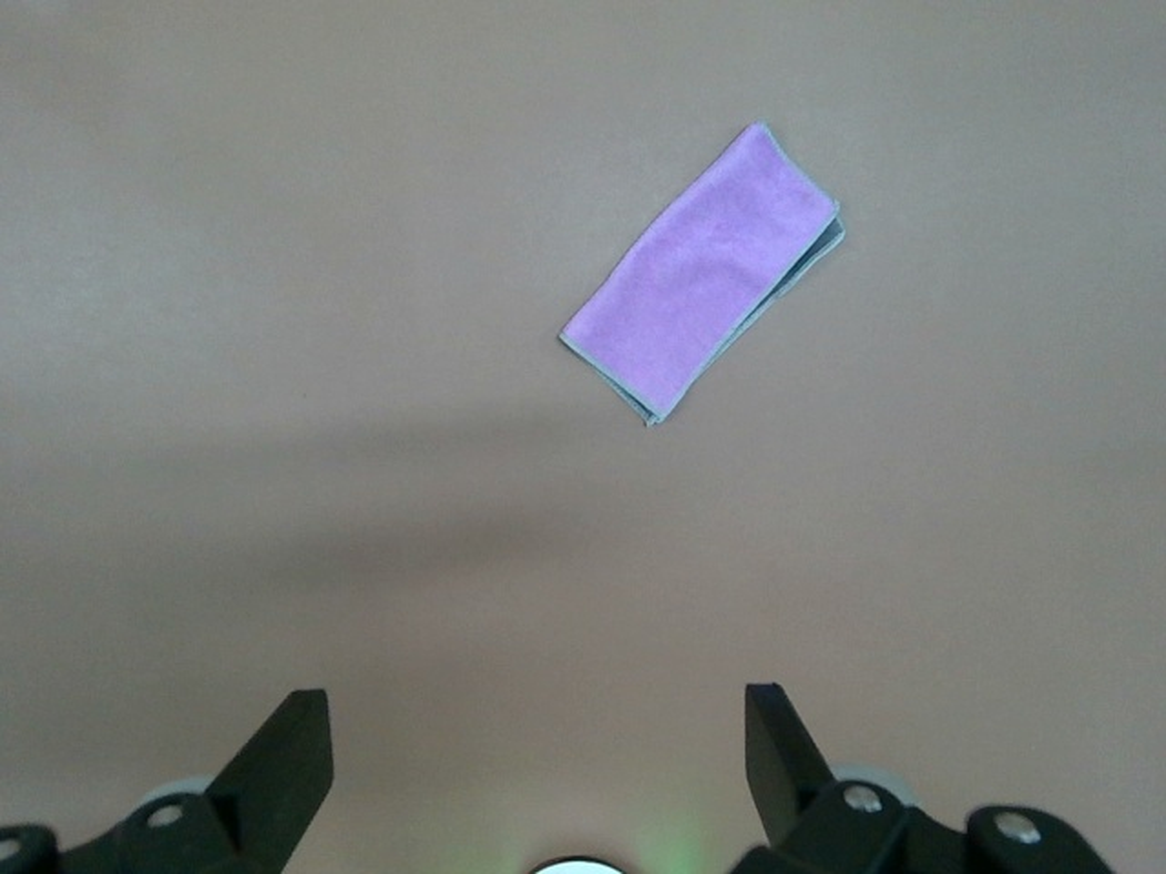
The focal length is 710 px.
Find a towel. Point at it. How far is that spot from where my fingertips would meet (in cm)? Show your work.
Where the fingertips would meet: pixel (541, 696), depth: about 16.4 cm
Towel: pixel (705, 272), depth: about 60.3 cm
Ahead = object depth - fingertip depth = 60.3 - 16.4 = 43.9 cm
Right of the fingertips: about 11.2 cm
Down from the fingertips: about -20.3 cm
Distance = sqrt(ahead^2 + right^2 + down^2) = sqrt(43.9^2 + 11.2^2 + (-20.3)^2) = 49.6 cm
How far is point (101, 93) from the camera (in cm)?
57.7
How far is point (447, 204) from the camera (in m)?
0.593
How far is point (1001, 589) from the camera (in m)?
0.653
